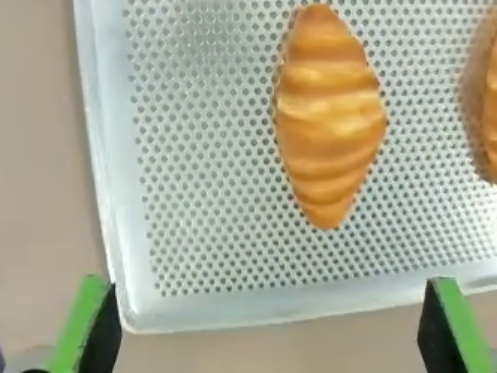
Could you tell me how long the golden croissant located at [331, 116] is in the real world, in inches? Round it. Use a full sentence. The object referred to as the golden croissant located at [331, 116] is roughly 5 inches long.
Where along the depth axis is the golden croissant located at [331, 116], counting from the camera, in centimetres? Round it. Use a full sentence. The camera is separated from the golden croissant located at [331, 116] by 31 centimetres.
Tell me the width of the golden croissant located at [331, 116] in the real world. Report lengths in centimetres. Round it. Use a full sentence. The breadth of the golden croissant located at [331, 116] is about 7 centimetres.
